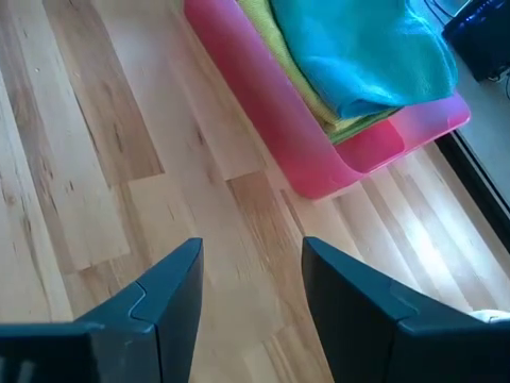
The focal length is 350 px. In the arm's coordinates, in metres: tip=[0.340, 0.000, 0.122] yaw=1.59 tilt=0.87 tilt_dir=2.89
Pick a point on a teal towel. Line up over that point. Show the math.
Teal towel: at (372, 56)
Spot straight below the gripper: (174, 311)
Offset right in the image ≈ 0.149 m
Offset up in the image ≈ 0.214 m
Image right, in the arm's axes = (cos(yaw), sin(yaw)) = (cos(1.59), sin(1.59)) = (-0.019, 1.000)
Image up, in the arm's axes = (-sin(yaw), cos(yaw)) = (-1.000, -0.019)
Move = offset right * image right + offset up * image up = 0.149 * (-0.019, 1.000) + 0.214 * (-1.000, -0.019) = (-0.217, 0.145) m
Target = tip + move = (0.340, 0.000) + (-0.217, 0.145) = (0.123, 0.145) m
Length of the move = sqrt((-0.217)^2 + 0.145^2) = 0.261 m
Lined up already (within 0.02 m)? 0.261 >= 0.02, so no
